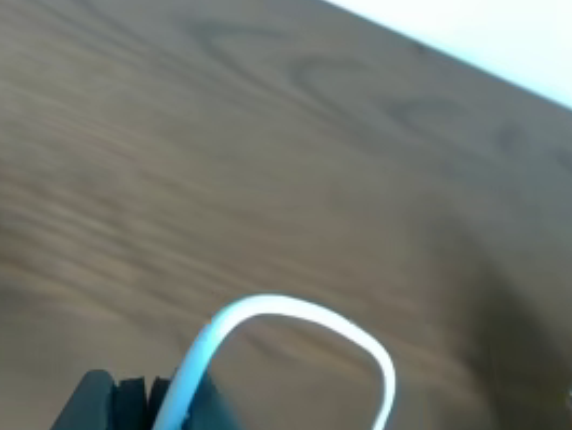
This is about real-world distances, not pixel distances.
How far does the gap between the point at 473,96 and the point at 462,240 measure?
0.182 m

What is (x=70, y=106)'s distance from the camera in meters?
0.436

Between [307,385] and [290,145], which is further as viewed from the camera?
[290,145]

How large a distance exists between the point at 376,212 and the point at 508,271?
5.47 inches

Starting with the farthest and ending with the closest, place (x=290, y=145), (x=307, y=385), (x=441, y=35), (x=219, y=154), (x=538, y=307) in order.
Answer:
(x=441, y=35)
(x=538, y=307)
(x=290, y=145)
(x=219, y=154)
(x=307, y=385)

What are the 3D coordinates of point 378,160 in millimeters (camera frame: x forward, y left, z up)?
(598, -72, 45)

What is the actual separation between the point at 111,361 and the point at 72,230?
0.261 feet

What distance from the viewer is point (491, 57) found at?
2.456 ft

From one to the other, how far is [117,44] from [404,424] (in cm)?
32.3

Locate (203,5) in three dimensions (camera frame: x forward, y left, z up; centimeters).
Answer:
(55.4, 6.6, 16.9)

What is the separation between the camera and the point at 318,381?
1.529 feet

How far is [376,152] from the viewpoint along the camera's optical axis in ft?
1.975

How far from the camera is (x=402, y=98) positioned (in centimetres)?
65.6

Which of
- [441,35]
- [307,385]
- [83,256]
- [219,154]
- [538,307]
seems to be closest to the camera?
[83,256]

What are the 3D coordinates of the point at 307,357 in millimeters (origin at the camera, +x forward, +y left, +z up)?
(468, -11, -90)

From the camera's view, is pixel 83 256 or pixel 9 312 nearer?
pixel 9 312

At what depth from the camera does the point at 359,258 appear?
53.5 cm

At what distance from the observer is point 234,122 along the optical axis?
0.519m

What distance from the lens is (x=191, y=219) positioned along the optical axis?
458 mm

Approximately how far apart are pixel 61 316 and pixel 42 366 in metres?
0.030

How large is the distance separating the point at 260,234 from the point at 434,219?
0.597 ft

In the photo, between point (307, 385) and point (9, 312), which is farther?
point (307, 385)

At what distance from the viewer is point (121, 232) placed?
16.59 inches
